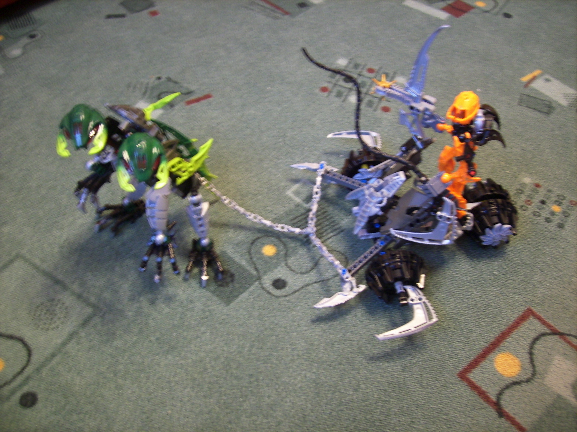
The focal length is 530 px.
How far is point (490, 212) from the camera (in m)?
0.560
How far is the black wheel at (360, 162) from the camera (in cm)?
62.4
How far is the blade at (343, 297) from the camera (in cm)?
52.1
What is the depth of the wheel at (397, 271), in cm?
53.0
